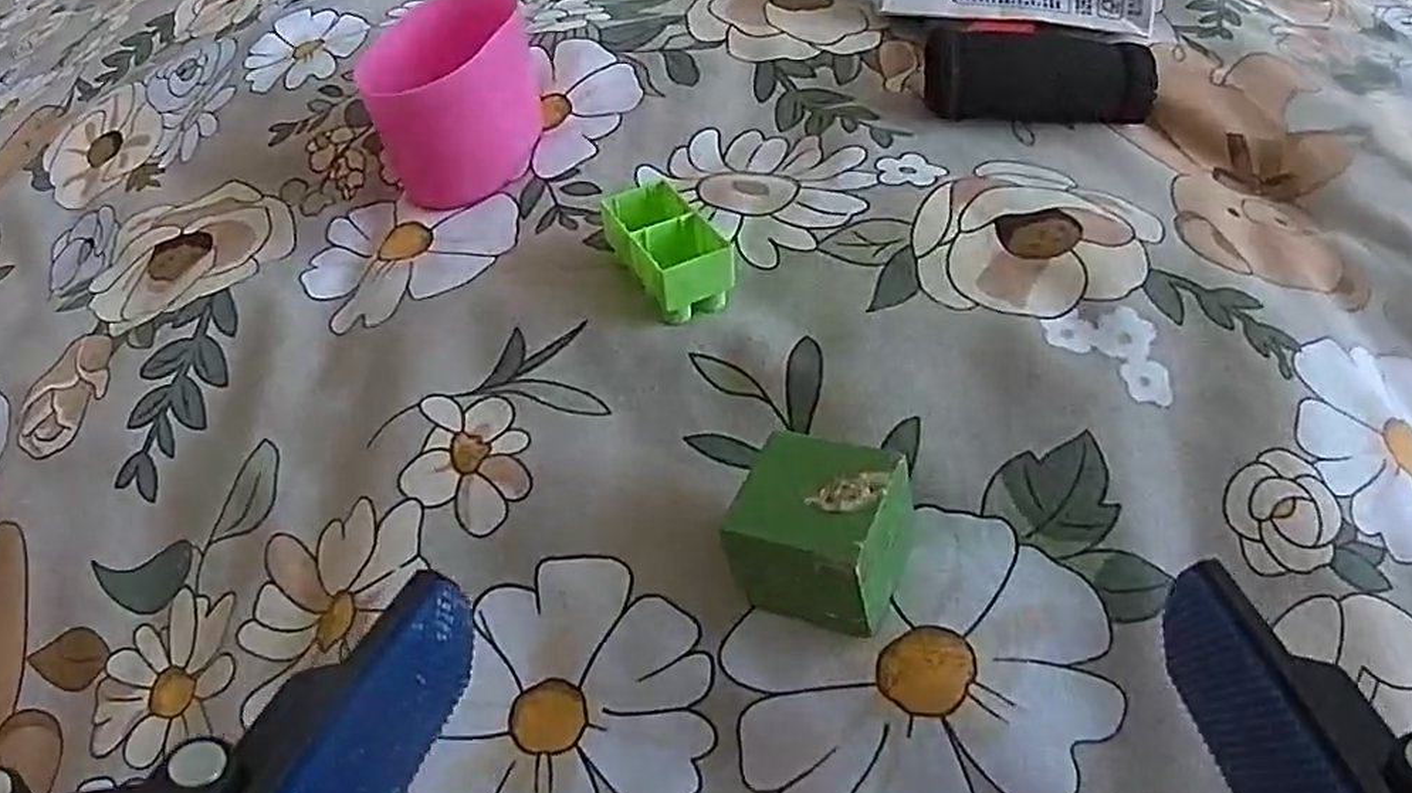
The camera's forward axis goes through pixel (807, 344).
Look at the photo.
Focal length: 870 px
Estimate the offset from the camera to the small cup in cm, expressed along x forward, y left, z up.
(24.5, 11.8, 8.0)
